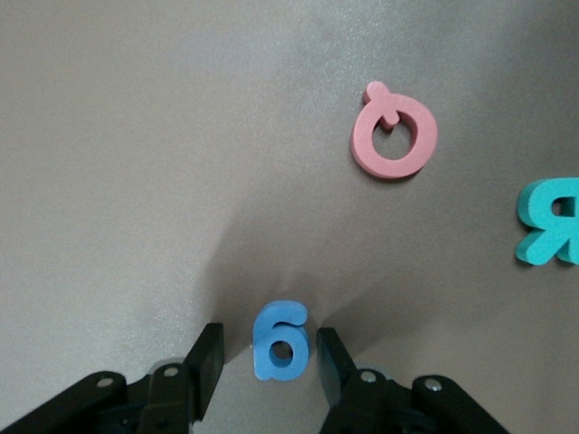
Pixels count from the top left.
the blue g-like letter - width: 2.4 cm
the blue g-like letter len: 3.4 cm
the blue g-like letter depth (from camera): 14.7 cm
